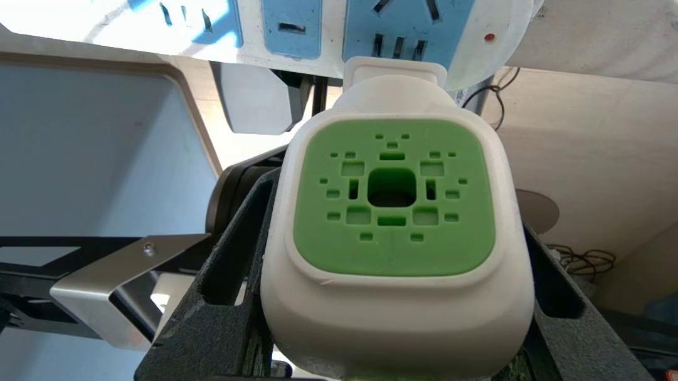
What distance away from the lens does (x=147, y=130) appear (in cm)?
110.9

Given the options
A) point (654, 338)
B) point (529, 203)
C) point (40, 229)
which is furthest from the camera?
point (529, 203)

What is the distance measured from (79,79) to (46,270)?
108.1cm

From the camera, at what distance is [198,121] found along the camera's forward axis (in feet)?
4.497

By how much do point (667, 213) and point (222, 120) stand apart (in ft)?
5.532

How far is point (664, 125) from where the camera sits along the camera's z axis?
117.4cm

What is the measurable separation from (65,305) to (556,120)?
1.282 m

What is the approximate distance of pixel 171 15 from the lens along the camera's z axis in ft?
0.476

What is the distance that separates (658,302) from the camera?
60.57 inches

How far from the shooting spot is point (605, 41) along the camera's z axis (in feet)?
0.491

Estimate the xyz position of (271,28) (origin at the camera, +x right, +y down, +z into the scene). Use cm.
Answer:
(-2.3, -5.6, 14.3)

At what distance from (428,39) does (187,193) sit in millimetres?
1306

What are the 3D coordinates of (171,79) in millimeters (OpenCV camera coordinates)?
(-498, -331, 1224)

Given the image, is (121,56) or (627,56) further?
(121,56)

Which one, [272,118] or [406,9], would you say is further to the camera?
[272,118]

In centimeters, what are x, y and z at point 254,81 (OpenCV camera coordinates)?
(-18.1, -23.3, 88.1)

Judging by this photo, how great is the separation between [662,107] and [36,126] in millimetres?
1715

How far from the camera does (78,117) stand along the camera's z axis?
112.5 cm

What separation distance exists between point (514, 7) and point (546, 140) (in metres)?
1.326

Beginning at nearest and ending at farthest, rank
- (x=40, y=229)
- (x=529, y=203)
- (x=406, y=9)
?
(x=406, y=9) < (x=40, y=229) < (x=529, y=203)

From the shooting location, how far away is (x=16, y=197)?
3.201ft

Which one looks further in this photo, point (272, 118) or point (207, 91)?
point (207, 91)

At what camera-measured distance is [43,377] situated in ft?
2.551
